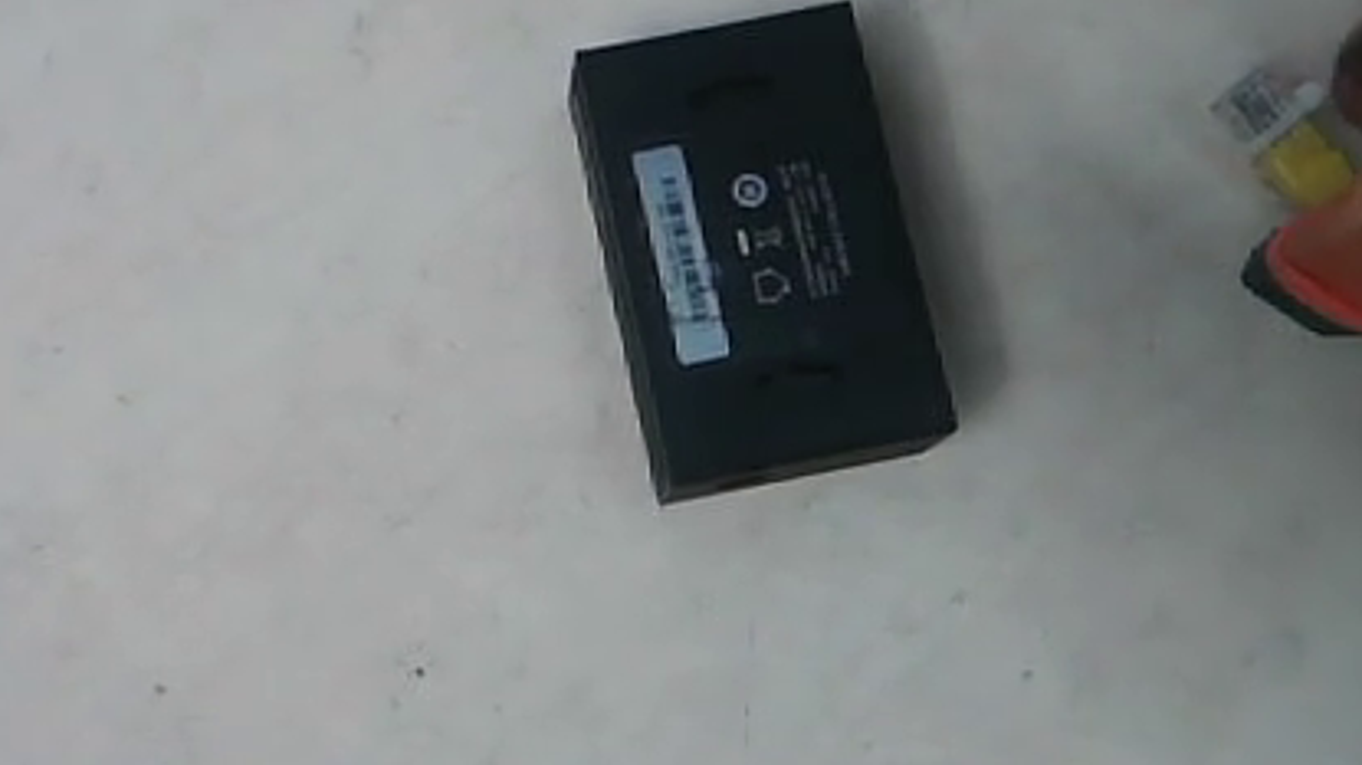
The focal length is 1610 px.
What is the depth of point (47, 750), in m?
0.29
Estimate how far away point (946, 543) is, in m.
0.30
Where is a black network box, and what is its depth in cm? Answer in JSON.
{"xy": [772, 310], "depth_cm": 28.7}
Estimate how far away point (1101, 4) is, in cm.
32.3
